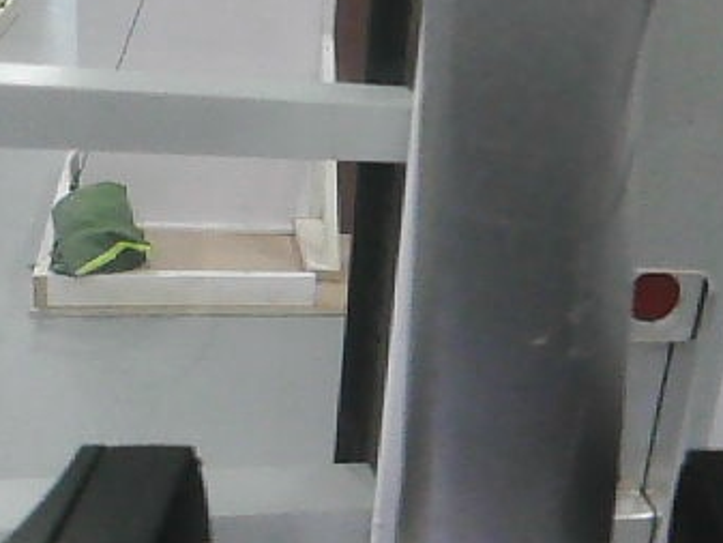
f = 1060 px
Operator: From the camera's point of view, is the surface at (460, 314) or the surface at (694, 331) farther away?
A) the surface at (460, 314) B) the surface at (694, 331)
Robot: B) the surface at (694, 331)
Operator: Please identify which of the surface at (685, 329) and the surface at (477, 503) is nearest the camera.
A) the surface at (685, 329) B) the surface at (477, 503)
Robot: B) the surface at (477, 503)
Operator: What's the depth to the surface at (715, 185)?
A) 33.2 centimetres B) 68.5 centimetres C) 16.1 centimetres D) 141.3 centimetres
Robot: C) 16.1 centimetres
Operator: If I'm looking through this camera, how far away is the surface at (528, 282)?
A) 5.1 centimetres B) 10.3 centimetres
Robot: B) 10.3 centimetres
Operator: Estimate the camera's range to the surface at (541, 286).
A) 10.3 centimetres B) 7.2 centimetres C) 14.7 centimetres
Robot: A) 10.3 centimetres
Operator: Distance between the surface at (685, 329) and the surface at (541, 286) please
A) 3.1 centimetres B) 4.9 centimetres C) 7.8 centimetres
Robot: C) 7.8 centimetres
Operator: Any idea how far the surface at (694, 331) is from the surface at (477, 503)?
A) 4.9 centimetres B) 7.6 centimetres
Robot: B) 7.6 centimetres
